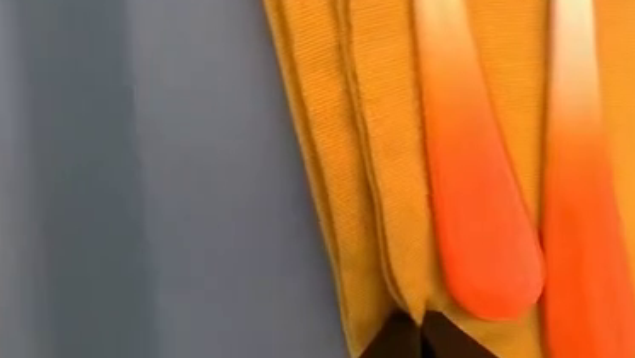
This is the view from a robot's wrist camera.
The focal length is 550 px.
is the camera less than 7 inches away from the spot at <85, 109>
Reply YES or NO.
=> YES
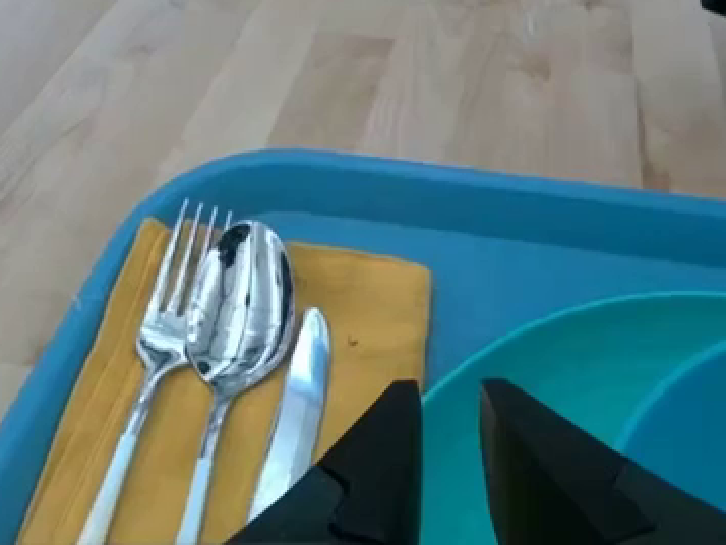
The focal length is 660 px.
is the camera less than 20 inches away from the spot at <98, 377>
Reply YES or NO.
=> YES
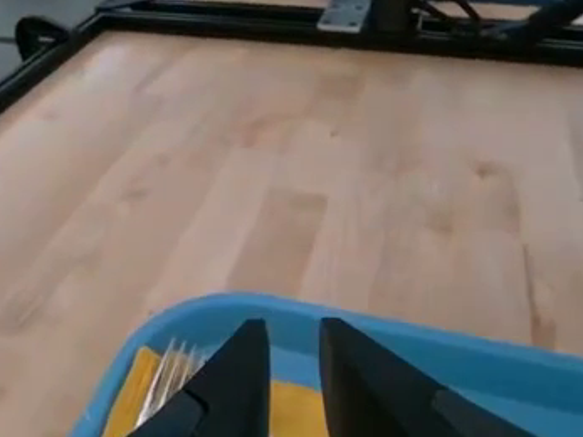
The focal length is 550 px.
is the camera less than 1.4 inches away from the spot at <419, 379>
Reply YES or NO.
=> NO
